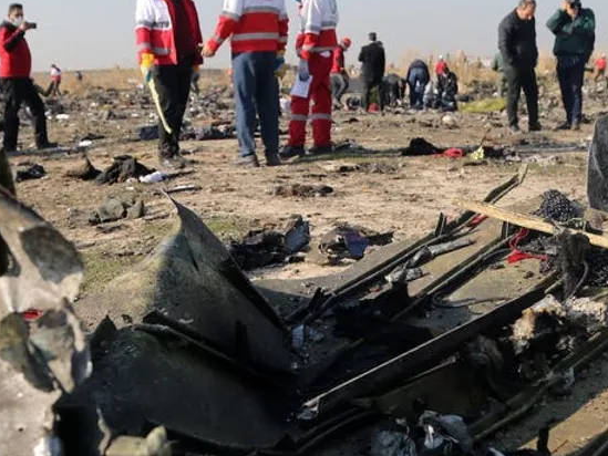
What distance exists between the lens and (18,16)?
1129 cm

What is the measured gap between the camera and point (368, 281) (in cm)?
452

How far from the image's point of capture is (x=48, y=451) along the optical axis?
4.98 feet

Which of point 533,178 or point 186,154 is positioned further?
point 186,154

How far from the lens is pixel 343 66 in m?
21.2

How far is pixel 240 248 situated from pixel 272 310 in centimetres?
213

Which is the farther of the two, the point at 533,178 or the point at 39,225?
the point at 533,178

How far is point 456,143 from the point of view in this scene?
11.9 meters

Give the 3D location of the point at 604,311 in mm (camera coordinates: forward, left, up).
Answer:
(3939, -1395, -389)

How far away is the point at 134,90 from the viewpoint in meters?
34.6

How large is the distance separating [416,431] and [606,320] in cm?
151

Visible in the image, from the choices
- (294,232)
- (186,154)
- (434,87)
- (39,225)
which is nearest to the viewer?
(39,225)

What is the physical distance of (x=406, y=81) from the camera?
23781 millimetres

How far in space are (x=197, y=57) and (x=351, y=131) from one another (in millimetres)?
5074

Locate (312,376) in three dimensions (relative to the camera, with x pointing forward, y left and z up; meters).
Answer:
(3.31, -0.03, -0.59)

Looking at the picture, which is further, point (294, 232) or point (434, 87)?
point (434, 87)

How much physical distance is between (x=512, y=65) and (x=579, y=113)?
5.85 ft

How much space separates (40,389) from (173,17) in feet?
26.1

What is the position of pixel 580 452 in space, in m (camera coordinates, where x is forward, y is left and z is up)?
(2.86, -0.94, -0.76)

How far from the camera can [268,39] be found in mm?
9001

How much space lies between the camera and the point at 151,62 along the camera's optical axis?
898 cm

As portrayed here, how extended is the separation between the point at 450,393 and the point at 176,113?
6837mm

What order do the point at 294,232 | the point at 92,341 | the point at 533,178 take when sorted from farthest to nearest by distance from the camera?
the point at 533,178
the point at 294,232
the point at 92,341
